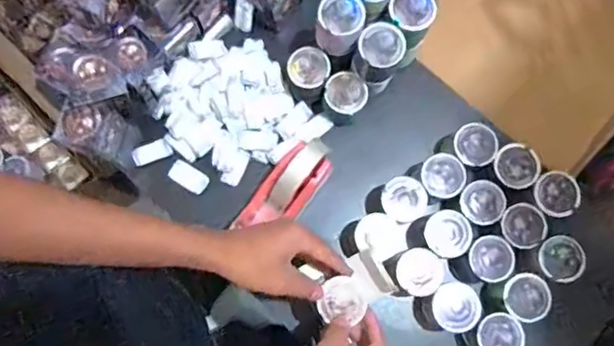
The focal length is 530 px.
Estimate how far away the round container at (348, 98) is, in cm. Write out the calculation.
Edges: (345, 70), (345, 125)
Actual size ≈ 7.3 cm
Apparent size = 125 - 70 = 55 px
Depth = focal length × actual size / apparent size = 530 × 7.3 / 55 = 70.3 cm
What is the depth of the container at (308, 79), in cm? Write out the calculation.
Edges: (308, 46), (308, 105)
Actual size ≈ 7.9 cm
Apparent size = 105 - 46 = 59 px
Depth = focal length × actual size / apparent size = 530 × 7.9 / 59 = 71.0 cm
